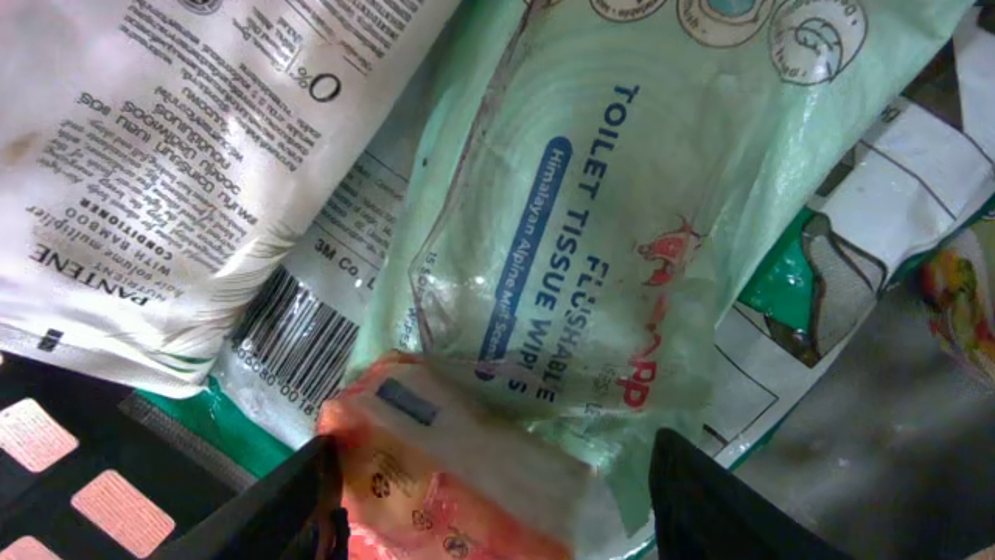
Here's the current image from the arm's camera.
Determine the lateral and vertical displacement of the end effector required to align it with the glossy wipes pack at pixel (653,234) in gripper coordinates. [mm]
right 29 mm, up 40 mm
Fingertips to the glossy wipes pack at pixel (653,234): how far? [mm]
roughly 51 mm
